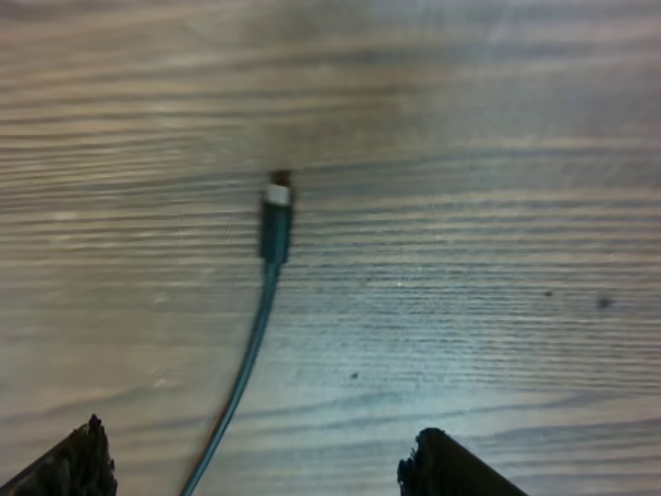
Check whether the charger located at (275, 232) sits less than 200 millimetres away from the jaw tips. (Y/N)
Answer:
Y
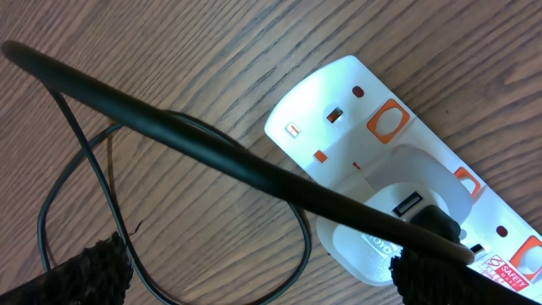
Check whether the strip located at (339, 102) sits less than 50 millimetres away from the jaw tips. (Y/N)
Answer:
N
